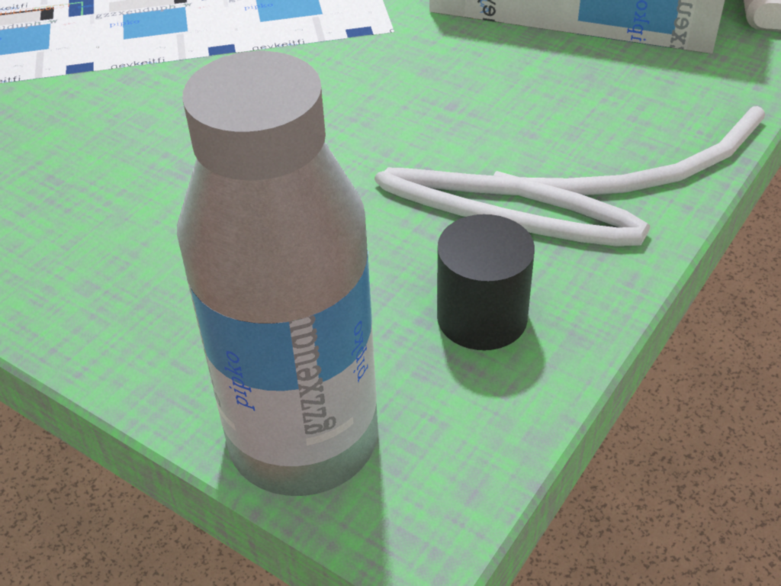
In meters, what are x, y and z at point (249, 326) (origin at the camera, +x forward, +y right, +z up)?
(0.244, -0.033, -0.008)

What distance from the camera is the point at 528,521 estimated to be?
292 mm

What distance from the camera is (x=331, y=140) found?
411mm

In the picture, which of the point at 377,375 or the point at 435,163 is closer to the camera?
the point at 377,375

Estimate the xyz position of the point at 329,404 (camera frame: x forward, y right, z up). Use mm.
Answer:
(270, -16, -29)

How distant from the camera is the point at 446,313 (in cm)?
32.9

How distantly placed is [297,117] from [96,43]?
284 millimetres

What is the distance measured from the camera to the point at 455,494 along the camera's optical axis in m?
0.295

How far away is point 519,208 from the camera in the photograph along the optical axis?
37.9 centimetres

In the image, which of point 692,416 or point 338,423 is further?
point 692,416

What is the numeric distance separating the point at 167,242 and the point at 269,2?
0.542 feet

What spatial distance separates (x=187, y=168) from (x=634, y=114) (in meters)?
0.180

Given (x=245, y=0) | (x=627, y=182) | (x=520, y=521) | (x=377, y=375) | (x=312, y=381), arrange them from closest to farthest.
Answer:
1. (x=312, y=381)
2. (x=520, y=521)
3. (x=377, y=375)
4. (x=627, y=182)
5. (x=245, y=0)

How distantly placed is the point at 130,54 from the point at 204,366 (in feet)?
0.622

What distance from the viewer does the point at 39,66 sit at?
45.3cm

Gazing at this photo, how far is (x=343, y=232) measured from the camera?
0.239 metres

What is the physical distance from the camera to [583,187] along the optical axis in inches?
14.91

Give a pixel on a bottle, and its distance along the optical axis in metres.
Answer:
[278,275], 0.233 metres
